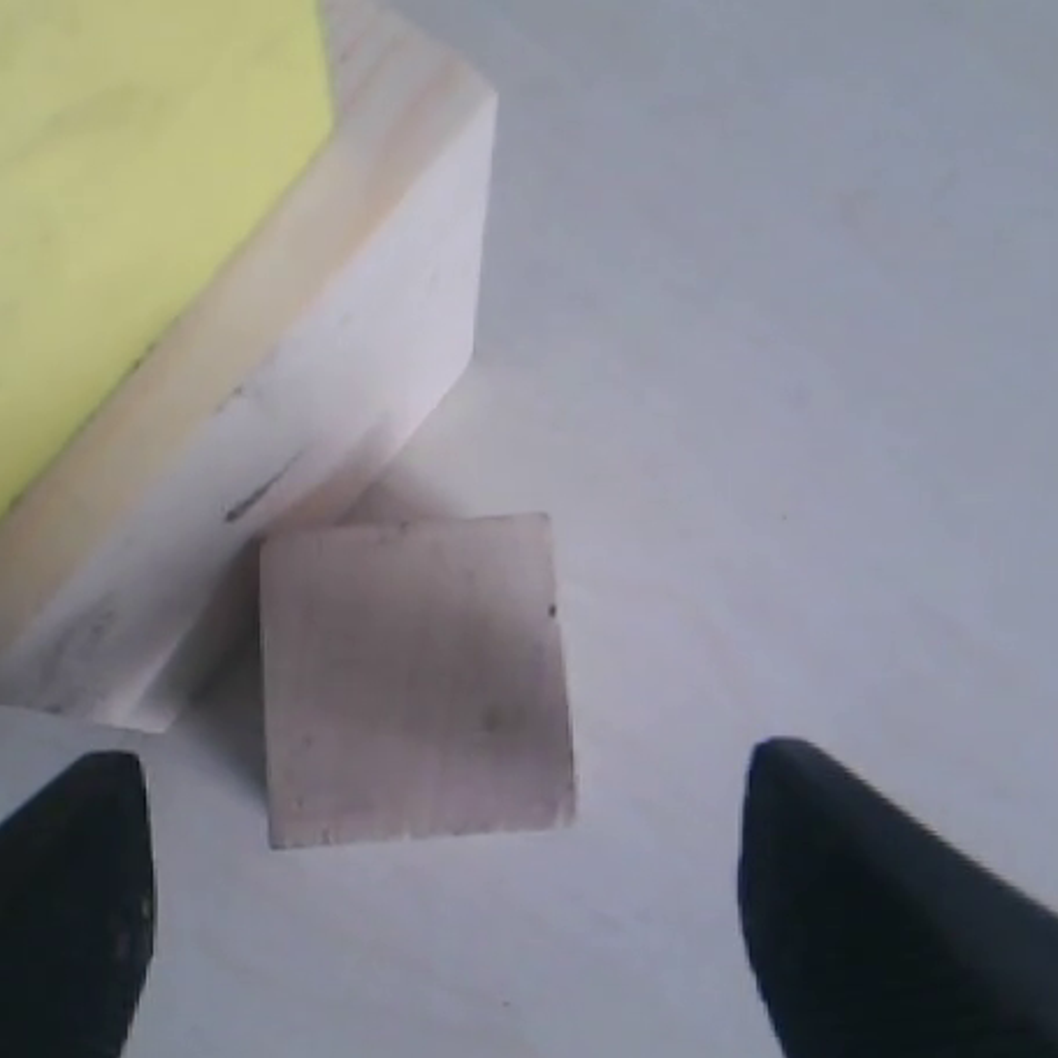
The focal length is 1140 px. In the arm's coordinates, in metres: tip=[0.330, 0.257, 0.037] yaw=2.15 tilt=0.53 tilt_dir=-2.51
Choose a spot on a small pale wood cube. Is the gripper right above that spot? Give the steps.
Small pale wood cube: pixel (418, 708)
Spot straight below the gripper: (447, 816)
Offset right in the image ≈ -0.003 m
Offset up in the image ≈ 0.013 m
Image right, in the arm's axes = (cos(yaw), sin(yaw)) = (cos(2.15), sin(2.15)) = (-0.547, 0.837)
Image up, in the arm's axes = (-sin(yaw), cos(yaw)) = (-0.837, -0.547)
Move = offset right * image right + offset up * image up = -0.003 * (-0.547, 0.837) + 0.013 * (-0.837, -0.547) = (-0.009, -0.010) m
Goal = tip + move = (0.330, 0.257) + (-0.009, -0.010) = (0.321, 0.247) m
Distance to move = sqrt((-0.009)^2 + (-0.010)^2) = 0.013 m
Lined up (within 0.02 m)? 0.013 < 0.02, so yes
